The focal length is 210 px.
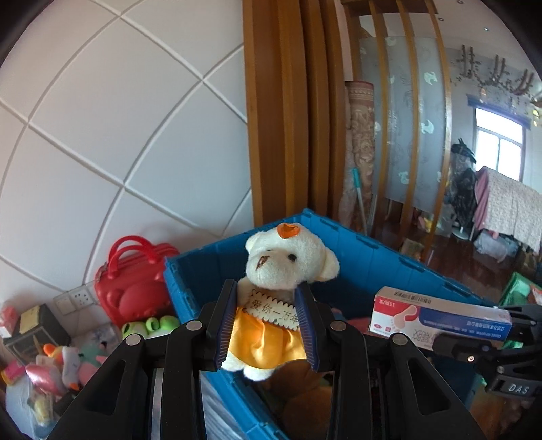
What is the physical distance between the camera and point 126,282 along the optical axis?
18.18 inches

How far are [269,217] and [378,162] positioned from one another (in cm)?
90.8

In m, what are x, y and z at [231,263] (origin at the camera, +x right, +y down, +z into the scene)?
(-0.090, 0.079, 0.509)

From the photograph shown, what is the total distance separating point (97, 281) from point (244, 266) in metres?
0.430

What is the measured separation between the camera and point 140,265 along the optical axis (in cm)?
50.2

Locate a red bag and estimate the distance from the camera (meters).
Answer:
(132,281), 0.471 meters

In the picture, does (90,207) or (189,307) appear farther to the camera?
(90,207)

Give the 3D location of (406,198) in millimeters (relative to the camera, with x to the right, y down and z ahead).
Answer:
(897, -216, 1129)

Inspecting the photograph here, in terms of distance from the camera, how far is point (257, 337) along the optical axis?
0.106 metres

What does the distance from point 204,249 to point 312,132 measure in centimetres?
61.8

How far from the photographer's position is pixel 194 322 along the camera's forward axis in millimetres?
80

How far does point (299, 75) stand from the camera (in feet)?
1.930

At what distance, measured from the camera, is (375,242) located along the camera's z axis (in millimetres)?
422

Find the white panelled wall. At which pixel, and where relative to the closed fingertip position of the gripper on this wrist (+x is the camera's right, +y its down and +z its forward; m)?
(102, 135), offset (-0.474, -0.309, 0.280)

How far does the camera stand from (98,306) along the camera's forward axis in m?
0.531

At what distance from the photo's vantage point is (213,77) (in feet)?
1.828

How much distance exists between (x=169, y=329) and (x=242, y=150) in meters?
0.655

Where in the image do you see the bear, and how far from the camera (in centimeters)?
(291,264), 11.7 centimeters

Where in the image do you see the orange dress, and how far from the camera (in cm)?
[264, 342], 10.4 cm

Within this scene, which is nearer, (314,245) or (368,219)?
(314,245)

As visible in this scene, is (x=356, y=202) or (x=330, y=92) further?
(x=356, y=202)
